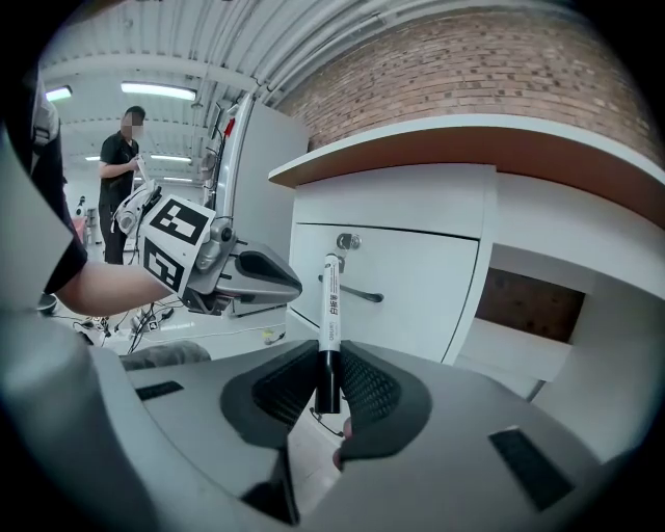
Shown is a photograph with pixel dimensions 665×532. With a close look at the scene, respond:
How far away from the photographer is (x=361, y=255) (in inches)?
8.45

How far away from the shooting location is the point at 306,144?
1.093 metres

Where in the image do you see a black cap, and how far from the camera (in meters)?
[328,383], 0.095 meters

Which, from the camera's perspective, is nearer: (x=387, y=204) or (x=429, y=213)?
(x=429, y=213)

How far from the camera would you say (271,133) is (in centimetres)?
87.2

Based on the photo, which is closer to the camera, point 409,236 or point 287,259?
point 409,236

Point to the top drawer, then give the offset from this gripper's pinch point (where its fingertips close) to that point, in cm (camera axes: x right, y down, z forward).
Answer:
(406, 280), offset (9.5, -3.5, 6.7)

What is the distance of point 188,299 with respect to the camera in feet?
0.476

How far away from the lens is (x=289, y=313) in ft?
1.153

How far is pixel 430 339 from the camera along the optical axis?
154mm

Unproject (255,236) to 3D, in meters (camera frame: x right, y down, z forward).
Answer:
(-0.519, -0.192, 0.998)

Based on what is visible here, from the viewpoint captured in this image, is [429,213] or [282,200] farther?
[282,200]

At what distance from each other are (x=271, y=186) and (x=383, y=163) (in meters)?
1.042

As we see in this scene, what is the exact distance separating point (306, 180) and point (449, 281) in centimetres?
27.8

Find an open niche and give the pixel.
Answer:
(530,304)

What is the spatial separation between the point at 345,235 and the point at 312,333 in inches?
7.90

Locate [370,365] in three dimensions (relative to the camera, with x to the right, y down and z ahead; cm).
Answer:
(2.0, 5.2, 7.3)

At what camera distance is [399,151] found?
0.139m

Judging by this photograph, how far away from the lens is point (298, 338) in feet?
1.083

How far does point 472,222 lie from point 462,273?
0.052 meters
